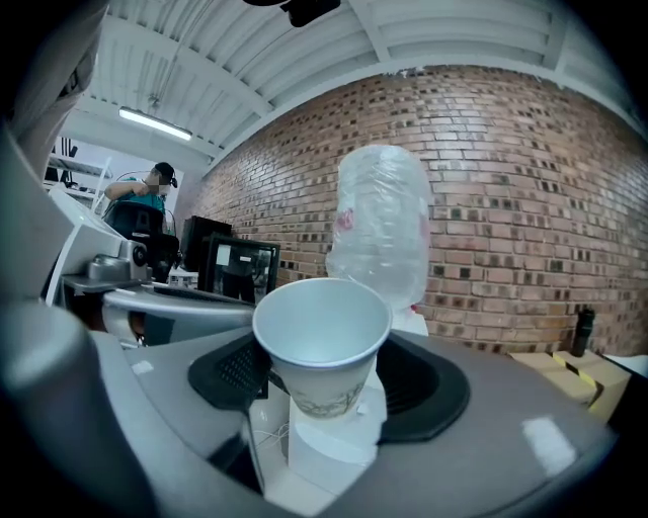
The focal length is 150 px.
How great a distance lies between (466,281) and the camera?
1.521ft

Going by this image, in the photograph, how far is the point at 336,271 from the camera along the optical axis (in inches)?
13.96

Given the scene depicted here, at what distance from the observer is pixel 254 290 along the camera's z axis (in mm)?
782

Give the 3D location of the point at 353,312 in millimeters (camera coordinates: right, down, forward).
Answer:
(19, 36, 94)

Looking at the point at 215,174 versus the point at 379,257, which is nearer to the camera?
the point at 379,257

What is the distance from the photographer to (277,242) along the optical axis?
1002 millimetres

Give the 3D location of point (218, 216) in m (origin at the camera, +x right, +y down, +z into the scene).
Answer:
(-1.332, -0.501, 1.654)

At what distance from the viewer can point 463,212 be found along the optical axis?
48.3cm

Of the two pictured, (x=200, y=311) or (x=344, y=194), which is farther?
(x=344, y=194)

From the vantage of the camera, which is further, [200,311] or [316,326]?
[316,326]

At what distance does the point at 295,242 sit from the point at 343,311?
853 millimetres

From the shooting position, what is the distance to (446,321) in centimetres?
48.7

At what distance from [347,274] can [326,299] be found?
236mm

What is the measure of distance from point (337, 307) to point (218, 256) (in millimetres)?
827

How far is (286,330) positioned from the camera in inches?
3.54

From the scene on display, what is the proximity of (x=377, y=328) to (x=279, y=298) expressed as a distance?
5.9cm

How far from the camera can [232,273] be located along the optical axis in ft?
2.417

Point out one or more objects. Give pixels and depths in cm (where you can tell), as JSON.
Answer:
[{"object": "cup", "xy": [322, 345], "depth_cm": 10.0}, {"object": "white water dispenser", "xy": [334, 446]}]
